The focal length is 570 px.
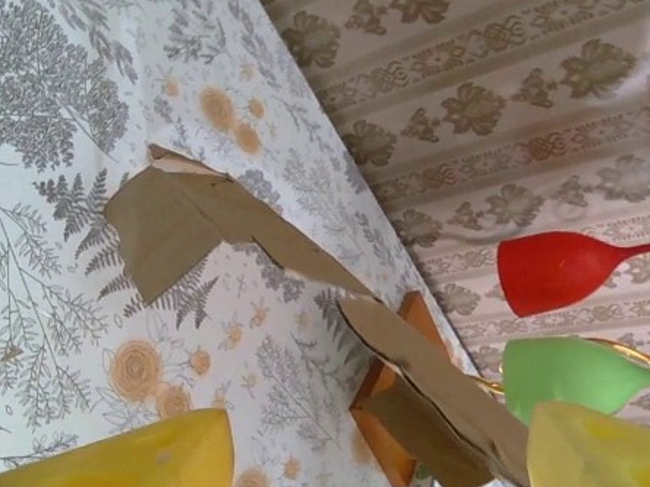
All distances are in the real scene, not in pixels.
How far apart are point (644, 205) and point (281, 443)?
0.480m

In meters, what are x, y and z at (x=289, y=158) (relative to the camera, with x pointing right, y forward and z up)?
(-0.036, 0.592, 0.088)

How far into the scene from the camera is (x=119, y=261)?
15.97 inches

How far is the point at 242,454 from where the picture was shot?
0.464 m

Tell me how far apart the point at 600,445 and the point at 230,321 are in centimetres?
42.5

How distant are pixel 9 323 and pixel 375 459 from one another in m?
0.408

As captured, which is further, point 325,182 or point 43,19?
point 325,182

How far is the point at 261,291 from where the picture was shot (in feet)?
1.697

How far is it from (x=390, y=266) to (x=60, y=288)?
43.8 cm

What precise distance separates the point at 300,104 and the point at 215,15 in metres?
0.133

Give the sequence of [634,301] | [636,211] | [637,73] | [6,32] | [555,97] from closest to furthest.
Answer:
[6,32] < [637,73] < [555,97] < [636,211] < [634,301]

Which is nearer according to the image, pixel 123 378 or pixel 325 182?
pixel 123 378

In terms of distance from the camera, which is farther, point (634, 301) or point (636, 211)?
point (634, 301)

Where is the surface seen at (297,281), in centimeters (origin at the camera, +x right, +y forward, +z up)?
(-2.6, 56.5, -3.7)

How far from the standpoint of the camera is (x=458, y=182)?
69.5cm

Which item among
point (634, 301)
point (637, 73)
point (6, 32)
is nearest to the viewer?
point (6, 32)

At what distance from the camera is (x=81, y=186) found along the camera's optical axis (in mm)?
391

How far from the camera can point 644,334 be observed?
2.494ft

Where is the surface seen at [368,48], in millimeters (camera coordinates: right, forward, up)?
(48, 615, 213)

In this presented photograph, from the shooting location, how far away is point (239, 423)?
467mm

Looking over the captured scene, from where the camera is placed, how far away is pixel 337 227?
2.108ft

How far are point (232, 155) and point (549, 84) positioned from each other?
33.6 centimetres

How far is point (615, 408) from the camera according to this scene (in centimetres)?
46.5
